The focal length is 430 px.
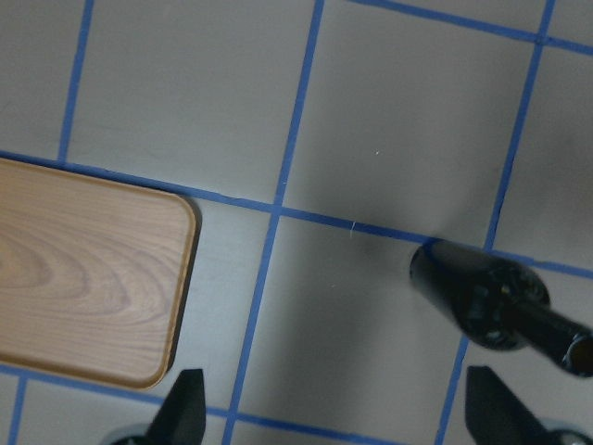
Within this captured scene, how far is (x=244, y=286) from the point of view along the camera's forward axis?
48.0 cm

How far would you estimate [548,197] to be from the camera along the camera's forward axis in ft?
1.573

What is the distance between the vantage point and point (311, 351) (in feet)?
1.597

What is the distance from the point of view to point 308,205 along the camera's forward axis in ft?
1.560

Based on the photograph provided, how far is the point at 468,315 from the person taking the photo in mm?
329

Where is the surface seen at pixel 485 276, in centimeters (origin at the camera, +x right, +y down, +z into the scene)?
(14.3, 4.2, 33.0)

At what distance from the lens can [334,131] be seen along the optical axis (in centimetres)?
47.1

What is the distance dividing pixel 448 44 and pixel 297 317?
0.343 m

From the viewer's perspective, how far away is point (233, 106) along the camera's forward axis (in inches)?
18.40

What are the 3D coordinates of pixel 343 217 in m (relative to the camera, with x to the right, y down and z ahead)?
(0.047, -0.005, 0.477)

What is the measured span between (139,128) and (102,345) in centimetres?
24.6

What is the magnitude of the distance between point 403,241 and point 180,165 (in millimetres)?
261

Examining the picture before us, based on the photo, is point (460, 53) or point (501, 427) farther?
point (460, 53)

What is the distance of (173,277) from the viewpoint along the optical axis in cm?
47.7

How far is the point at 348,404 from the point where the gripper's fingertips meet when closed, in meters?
0.366

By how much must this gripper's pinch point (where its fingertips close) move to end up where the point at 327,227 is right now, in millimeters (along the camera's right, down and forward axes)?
(18, -52, 317)

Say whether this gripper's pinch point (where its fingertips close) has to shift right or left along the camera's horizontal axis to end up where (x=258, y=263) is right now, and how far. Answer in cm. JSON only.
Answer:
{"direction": "left", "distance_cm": 5.9}

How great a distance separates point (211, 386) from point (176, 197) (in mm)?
218

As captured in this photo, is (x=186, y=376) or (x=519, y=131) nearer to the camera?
(x=186, y=376)

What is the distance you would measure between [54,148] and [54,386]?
0.876 feet

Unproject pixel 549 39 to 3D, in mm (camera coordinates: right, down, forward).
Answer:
(273, -200, 468)

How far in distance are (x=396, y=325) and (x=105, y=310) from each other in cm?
32.7

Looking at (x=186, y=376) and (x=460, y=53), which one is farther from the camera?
(x=460, y=53)

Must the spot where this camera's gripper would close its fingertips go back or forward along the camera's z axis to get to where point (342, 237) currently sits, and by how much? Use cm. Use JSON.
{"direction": "forward", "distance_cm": 31.8}

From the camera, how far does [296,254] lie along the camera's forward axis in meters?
0.479
